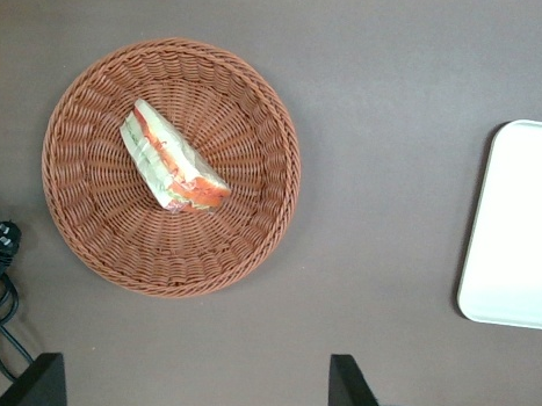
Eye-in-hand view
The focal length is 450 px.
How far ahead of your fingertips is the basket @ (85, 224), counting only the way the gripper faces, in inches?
Approximately 14.9 inches.
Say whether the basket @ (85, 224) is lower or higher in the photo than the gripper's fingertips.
In the photo, the basket @ (85, 224) appears higher than the gripper's fingertips.
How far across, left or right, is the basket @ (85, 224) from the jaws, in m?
Looks like 0.164 meters left.
